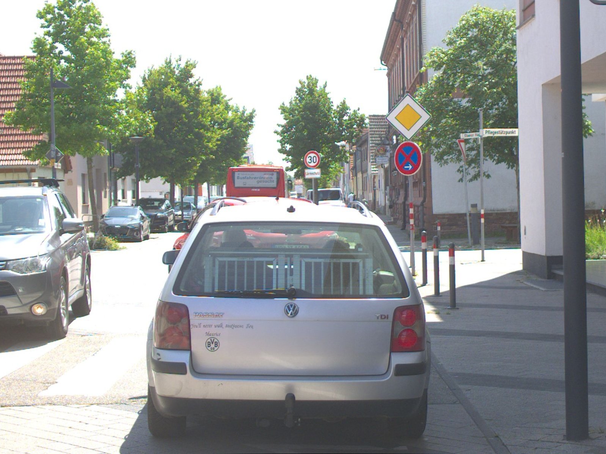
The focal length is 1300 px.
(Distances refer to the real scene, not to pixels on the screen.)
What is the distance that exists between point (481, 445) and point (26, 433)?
292cm

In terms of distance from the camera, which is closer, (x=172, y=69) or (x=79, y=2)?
(x=79, y=2)

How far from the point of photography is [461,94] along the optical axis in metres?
38.6

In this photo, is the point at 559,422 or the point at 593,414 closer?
the point at 593,414

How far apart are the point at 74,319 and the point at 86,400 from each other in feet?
14.9

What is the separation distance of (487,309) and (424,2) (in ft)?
116

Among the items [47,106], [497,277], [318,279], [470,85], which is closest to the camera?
[318,279]

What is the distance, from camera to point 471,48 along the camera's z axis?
37754 mm

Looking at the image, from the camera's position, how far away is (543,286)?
19898mm

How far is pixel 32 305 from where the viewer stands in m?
13.4

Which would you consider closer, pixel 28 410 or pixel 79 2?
pixel 28 410

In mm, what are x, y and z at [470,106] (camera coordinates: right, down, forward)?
(4893, -3488, 37709)

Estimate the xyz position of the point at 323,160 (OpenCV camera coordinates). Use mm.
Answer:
(702, -2285, 44542)

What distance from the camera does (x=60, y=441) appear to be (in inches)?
325

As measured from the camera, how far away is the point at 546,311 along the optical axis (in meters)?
16.1

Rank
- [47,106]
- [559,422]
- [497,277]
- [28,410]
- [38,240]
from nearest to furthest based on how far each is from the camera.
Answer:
[559,422], [28,410], [38,240], [497,277], [47,106]

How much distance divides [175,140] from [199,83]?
3434 millimetres

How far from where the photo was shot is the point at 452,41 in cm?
4458

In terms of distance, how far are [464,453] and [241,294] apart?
169 cm

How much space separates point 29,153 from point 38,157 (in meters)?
0.46

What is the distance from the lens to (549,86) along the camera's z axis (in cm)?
2122

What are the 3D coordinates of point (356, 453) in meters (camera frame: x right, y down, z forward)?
(0.31, 1.30, 7.48)

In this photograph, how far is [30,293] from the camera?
13.4m
